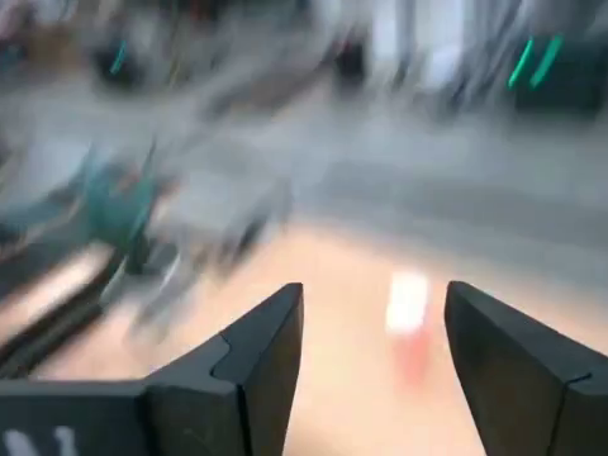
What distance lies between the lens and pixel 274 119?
117.75 inches

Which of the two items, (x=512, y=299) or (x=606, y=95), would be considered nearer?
(x=512, y=299)

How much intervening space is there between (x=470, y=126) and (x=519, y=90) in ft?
1.08

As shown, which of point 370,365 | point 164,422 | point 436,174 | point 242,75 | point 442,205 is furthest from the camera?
point 242,75

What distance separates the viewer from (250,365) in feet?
0.21

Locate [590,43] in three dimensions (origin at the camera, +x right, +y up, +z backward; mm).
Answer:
(1482, 955, -1996)

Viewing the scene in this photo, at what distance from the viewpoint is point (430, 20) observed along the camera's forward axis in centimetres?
264.0

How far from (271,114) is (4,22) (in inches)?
72.82

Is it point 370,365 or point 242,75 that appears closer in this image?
point 370,365

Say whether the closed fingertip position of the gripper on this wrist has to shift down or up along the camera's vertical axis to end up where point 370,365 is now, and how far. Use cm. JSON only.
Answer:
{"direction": "down", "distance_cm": 8.6}

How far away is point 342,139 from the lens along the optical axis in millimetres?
2586

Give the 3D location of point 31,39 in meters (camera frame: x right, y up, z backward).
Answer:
(-1.891, 1.310, -3.018)

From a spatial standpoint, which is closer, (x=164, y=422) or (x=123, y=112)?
(x=164, y=422)

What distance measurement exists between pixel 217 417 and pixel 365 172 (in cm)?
225.1

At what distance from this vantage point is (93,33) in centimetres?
313.7

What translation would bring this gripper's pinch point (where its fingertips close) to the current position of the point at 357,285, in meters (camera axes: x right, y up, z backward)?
(0.031, -0.034, -0.272)

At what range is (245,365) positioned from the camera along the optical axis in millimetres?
64

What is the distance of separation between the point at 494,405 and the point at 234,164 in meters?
2.34

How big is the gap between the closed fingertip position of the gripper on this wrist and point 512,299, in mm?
270

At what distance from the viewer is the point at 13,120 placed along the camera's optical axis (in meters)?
2.96

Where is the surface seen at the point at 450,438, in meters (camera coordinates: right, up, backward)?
(0.095, -0.137, -0.256)

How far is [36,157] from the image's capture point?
2525 mm

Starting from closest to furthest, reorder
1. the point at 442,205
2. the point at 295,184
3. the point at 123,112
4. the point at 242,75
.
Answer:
1. the point at 442,205
2. the point at 295,184
3. the point at 123,112
4. the point at 242,75

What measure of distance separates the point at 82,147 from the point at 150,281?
243.3 centimetres

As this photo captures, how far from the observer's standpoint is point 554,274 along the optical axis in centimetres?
145.9

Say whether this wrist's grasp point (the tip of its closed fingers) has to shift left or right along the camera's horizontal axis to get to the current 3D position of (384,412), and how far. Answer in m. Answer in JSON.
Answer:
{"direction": "right", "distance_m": 0.036}

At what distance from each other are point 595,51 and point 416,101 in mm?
1089
